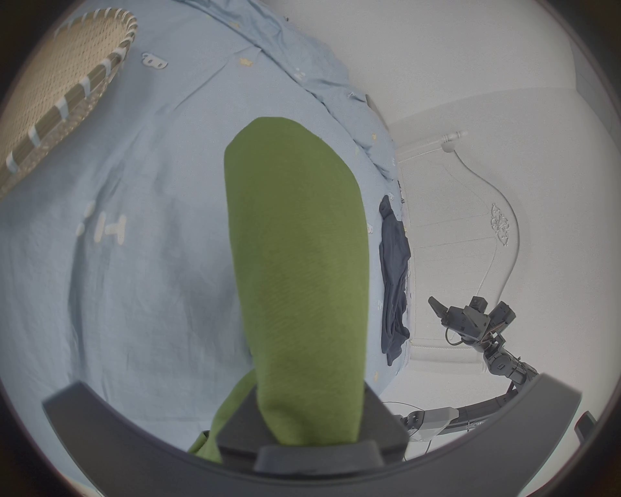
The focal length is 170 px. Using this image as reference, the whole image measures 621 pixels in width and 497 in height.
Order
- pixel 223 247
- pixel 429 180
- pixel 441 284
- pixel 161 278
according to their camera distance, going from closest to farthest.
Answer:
pixel 161 278 → pixel 223 247 → pixel 441 284 → pixel 429 180

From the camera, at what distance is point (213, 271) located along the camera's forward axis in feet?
0.549

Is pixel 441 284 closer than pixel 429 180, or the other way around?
pixel 441 284

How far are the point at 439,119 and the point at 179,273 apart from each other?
1.813m

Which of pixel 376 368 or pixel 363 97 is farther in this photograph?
pixel 363 97

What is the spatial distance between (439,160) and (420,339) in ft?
3.633

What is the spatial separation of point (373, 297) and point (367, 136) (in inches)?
22.71

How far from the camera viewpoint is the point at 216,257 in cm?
17.2

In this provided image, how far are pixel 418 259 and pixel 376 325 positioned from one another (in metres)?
0.574

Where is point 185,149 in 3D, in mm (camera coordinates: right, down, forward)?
(-145, -115, 149)

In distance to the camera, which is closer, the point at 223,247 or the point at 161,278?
the point at 161,278

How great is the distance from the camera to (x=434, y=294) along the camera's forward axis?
0.732 meters

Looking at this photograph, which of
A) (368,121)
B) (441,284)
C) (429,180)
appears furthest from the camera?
(429,180)

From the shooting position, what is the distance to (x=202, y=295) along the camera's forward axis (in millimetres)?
155

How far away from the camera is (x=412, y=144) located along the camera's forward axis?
3.351 ft

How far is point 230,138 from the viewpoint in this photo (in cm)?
19.5

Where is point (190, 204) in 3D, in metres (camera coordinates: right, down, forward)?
(-0.129, -0.048, 0.155)

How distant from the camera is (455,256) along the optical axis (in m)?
0.701

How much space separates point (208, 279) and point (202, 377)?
4.36 inches

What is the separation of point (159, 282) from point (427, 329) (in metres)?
1.020

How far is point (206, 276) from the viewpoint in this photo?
0.161 meters

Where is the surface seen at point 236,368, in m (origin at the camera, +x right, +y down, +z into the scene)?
(-0.089, 0.144, 0.166)

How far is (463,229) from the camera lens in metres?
0.697
